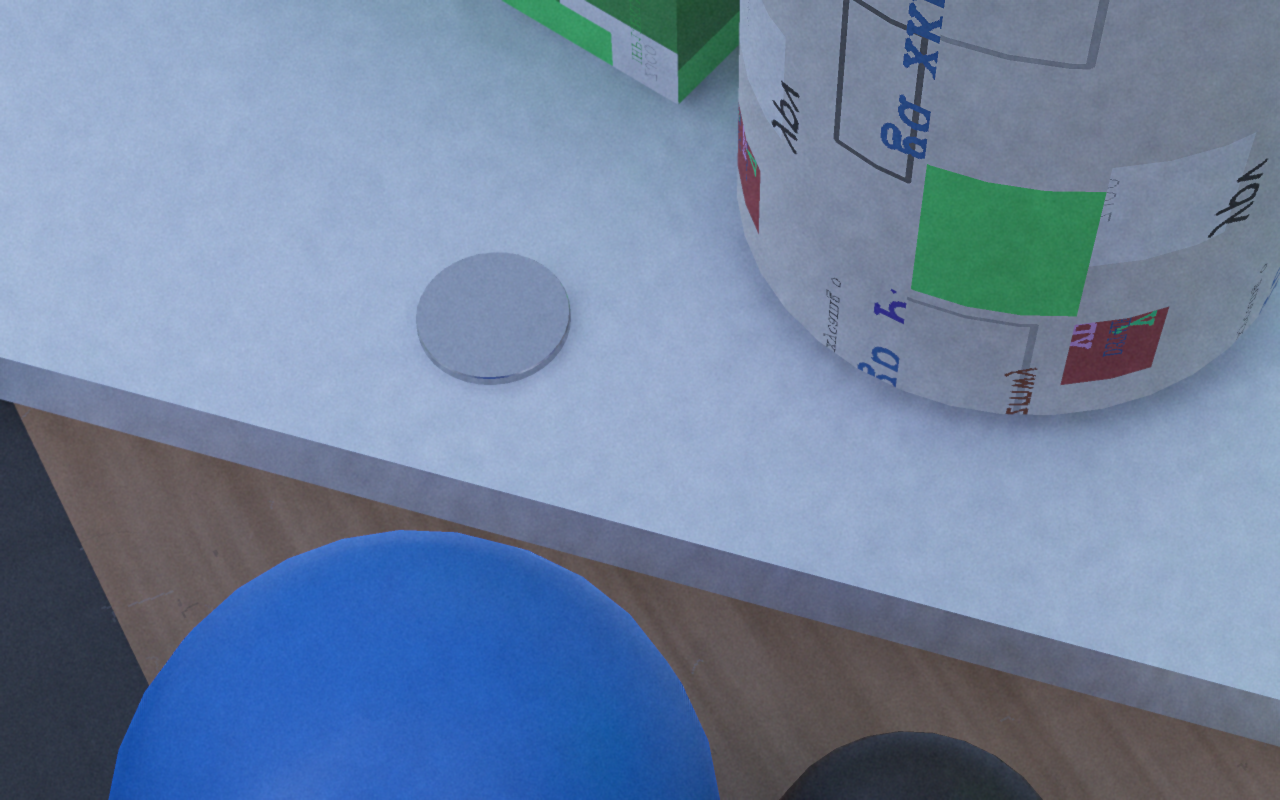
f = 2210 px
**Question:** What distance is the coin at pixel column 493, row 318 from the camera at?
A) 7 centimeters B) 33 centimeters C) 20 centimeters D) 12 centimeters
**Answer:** B) 33 centimeters

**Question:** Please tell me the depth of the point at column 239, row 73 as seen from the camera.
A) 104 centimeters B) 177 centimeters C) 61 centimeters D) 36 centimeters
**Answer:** D) 36 centimeters

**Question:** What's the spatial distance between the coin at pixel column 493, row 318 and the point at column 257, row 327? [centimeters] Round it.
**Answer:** 4 centimeters

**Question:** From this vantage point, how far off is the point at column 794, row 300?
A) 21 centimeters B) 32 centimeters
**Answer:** B) 32 centimeters

